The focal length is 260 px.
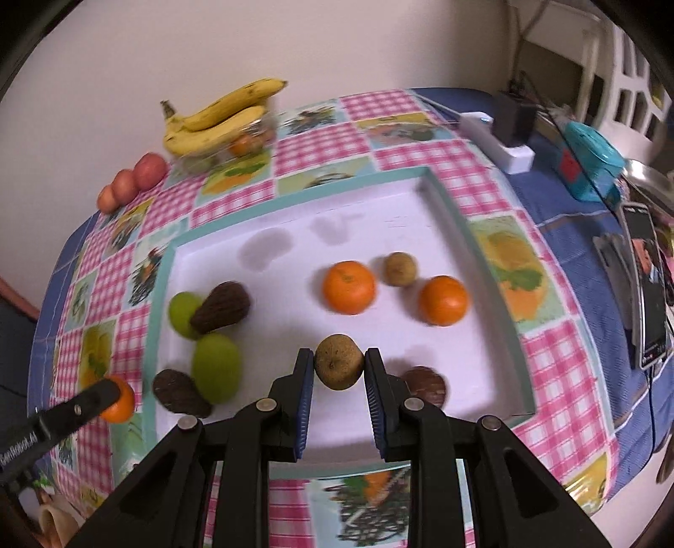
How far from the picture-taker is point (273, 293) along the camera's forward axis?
219mm

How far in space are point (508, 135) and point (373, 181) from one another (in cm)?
18.5

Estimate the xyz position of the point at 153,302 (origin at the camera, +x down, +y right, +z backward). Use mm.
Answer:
(13, -183, -213)

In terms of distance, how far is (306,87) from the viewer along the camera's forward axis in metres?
0.378

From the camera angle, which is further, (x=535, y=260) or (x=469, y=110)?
(x=469, y=110)

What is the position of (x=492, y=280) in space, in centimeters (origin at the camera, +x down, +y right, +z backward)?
(-0.7, 11.2, -16.1)

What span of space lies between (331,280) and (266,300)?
70 millimetres

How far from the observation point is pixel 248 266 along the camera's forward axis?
23.8 cm

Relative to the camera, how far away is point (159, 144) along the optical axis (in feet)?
1.333

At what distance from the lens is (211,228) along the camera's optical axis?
0.249 metres

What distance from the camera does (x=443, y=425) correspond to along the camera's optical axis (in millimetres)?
67

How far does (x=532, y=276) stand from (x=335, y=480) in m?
0.228

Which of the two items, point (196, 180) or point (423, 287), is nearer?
point (423, 287)

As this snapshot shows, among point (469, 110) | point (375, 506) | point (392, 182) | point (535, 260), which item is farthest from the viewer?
point (469, 110)

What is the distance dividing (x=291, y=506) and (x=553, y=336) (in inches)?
9.45

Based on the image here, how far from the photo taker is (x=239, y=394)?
181 mm

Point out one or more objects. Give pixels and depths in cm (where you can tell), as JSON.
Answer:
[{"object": "brown kiwi-like fruit", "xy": [339, 363], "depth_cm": 11.3}, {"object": "phone", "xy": [647, 287]}, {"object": "teal box", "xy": [590, 160]}, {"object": "white power strip", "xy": [494, 143], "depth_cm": 23.7}, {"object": "tray", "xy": [379, 202], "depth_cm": 24.4}]

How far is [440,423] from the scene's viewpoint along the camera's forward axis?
67 millimetres
